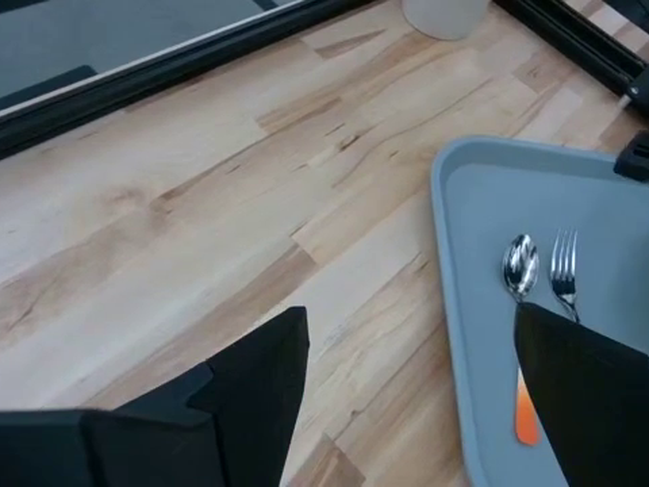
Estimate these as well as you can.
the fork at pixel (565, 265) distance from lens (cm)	39
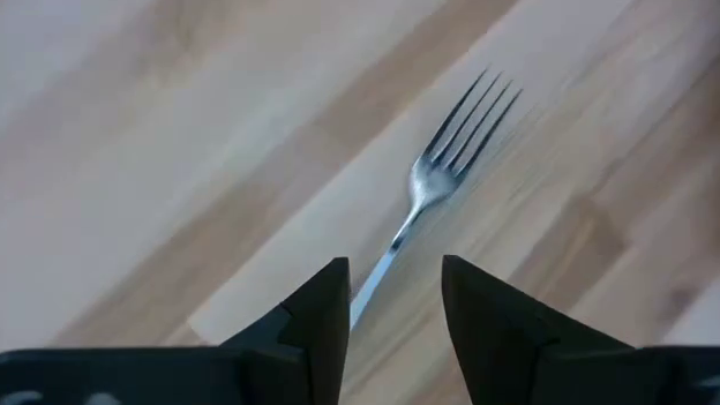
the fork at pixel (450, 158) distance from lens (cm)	19
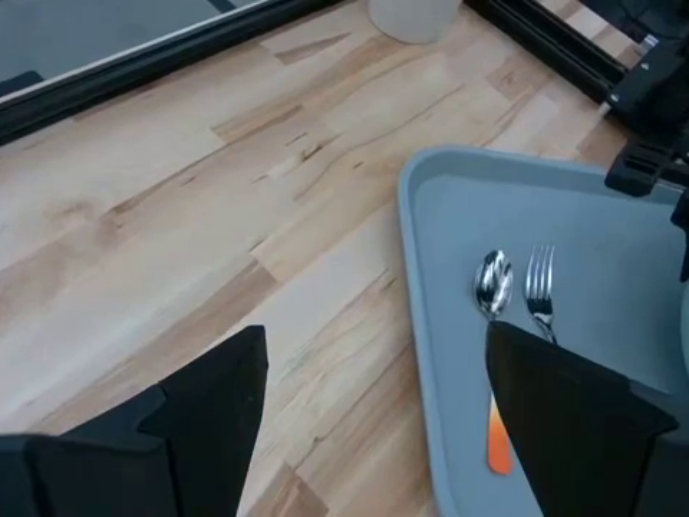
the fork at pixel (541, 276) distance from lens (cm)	43
